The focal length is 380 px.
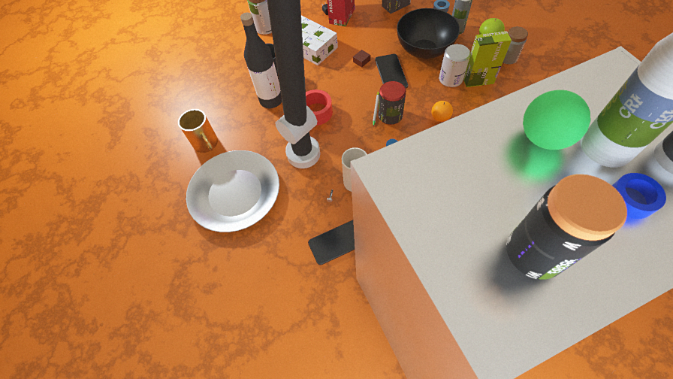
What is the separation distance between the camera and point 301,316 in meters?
0.89

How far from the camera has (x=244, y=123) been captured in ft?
3.89

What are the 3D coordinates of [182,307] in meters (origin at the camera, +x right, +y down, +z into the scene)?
(-0.367, 0.281, 0.918)

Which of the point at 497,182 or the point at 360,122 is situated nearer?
the point at 497,182

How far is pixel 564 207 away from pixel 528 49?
1.16 meters

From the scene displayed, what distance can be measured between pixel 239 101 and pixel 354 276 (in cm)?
67.6

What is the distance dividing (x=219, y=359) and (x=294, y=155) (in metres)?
0.54

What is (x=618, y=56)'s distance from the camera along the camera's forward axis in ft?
1.79

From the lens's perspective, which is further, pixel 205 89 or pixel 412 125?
pixel 205 89

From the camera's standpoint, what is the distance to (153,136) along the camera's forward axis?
1.18 meters

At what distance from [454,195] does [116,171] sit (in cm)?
103.6

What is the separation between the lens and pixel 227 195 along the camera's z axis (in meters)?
1.06

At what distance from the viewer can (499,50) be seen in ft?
3.56

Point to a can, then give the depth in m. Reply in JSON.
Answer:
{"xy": [454, 65], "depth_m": 1.128}

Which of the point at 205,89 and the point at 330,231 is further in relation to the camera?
the point at 205,89

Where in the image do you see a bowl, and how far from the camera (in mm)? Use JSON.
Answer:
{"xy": [427, 32], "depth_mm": 1316}

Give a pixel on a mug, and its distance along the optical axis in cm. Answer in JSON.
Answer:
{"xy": [200, 134], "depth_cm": 106.3}

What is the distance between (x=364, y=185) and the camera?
0.47 meters

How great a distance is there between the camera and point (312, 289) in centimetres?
92.0

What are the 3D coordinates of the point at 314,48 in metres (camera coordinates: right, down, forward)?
(-0.072, -0.457, 1.245)

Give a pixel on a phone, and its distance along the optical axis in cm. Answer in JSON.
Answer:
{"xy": [333, 243], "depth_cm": 96.6}
